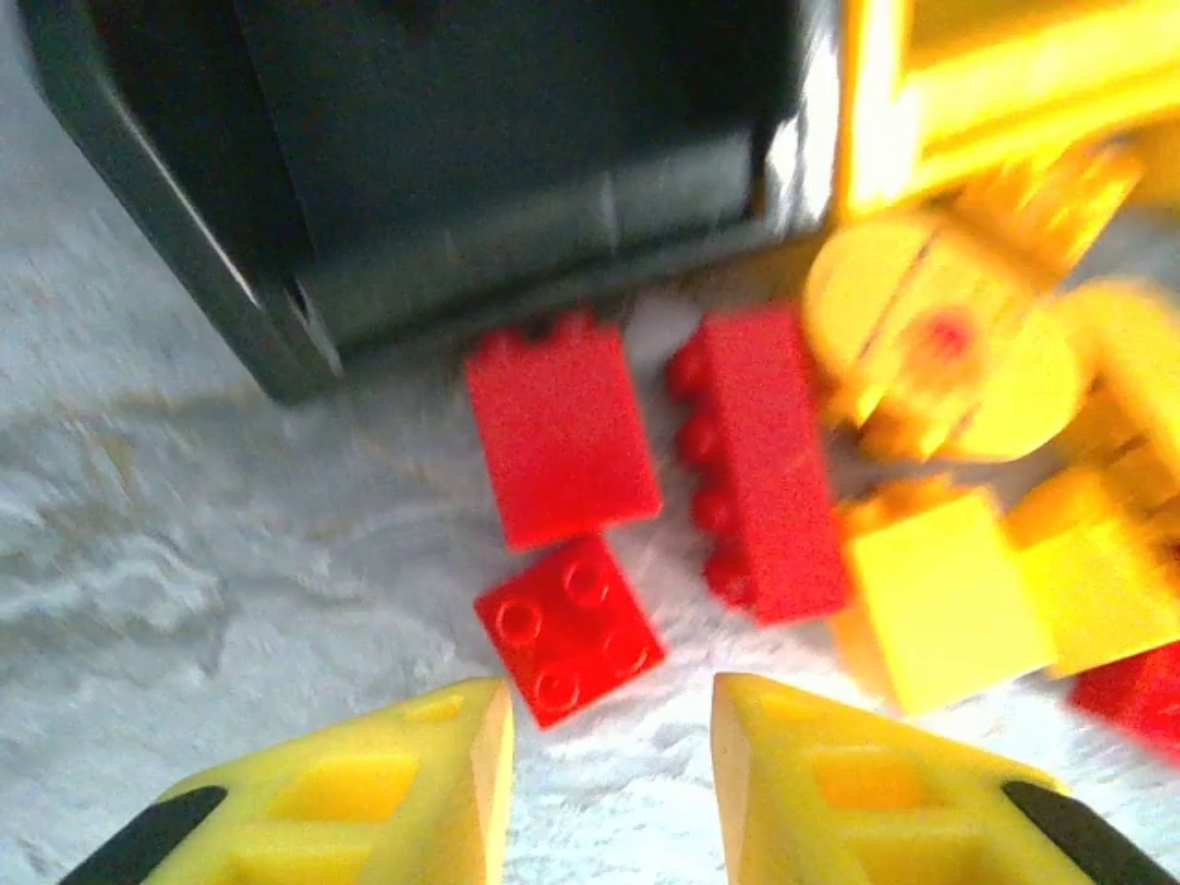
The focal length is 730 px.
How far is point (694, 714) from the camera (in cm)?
17.3
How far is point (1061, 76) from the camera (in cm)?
14.7
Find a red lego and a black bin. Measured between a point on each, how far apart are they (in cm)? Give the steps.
Red lego: pixel (566, 627), depth ≈ 15.5 cm
Black bin: pixel (362, 176), depth ≈ 17.6 cm
Offset in the image plane ≈ 11.7 cm
Depth offset = 17.6 − 15.5 = 2.1 cm
Distance = √(offset in the image plane² + depth offset²) = √(11.7² + 2.1²) = 11.9 cm
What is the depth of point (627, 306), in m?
0.18
